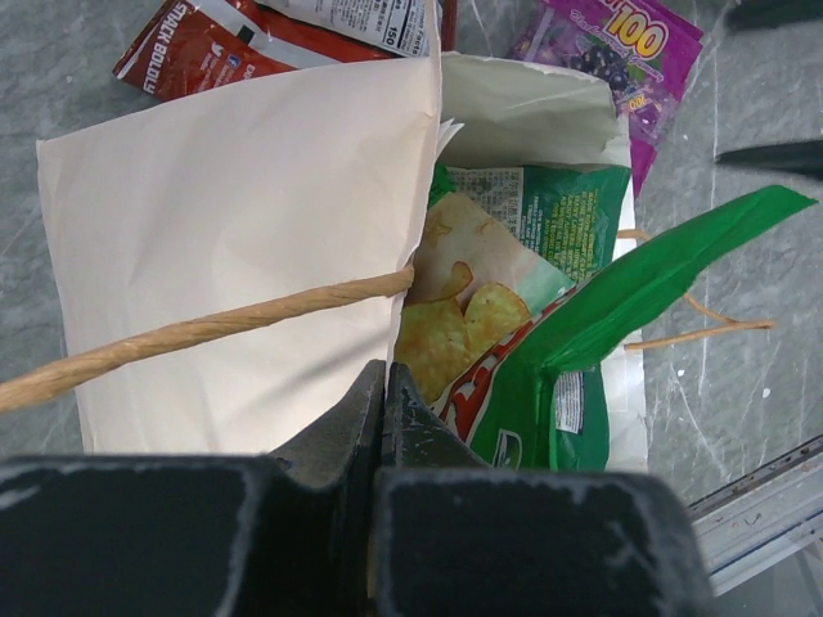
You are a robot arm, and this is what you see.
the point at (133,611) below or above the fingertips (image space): below
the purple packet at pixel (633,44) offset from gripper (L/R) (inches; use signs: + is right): +7
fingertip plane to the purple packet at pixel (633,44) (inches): 13
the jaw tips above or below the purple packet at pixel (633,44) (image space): below
